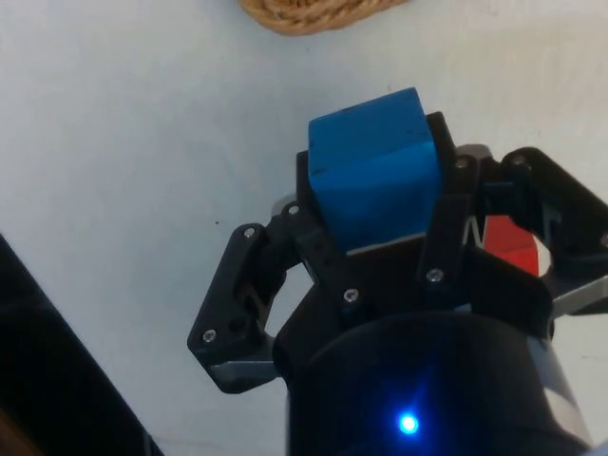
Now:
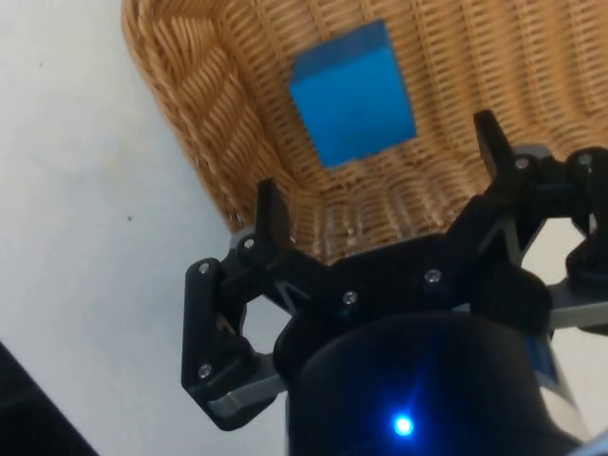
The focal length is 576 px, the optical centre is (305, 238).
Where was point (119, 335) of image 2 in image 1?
[80, 151]
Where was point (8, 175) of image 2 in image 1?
out of view
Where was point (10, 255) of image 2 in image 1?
out of view
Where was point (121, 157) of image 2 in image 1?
out of view
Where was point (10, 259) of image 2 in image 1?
out of view
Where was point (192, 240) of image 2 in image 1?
[166, 16]
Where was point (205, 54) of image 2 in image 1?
out of view
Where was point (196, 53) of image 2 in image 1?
out of view
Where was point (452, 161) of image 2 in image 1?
out of view
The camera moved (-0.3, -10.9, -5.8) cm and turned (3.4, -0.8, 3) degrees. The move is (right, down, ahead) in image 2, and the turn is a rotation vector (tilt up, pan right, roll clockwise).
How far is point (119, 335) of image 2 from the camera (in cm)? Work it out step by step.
Same point in image 1: (80, 151)
Lens distortion: small
With the camera's turn undone = (80, 151) rotated by (-3.4, 0.8, -3) degrees = (87, 198)
Disparity in y = 198 − 335 = -137 px
Pixels from centre = 198 − 238 = -40 px
Depth = (focal length × move down − pixels from centre × move ahead) / disparity = (576 × (-10.9) − (-40) × (-5.8)) / (-137) = (-6278.4 − 232) / (-137) = -6510.4 / (-137) = 47.5 cm
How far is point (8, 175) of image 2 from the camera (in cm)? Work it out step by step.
Same point in image 1: out of view, so can't triangulate
Depth ≈ 39.0 cm
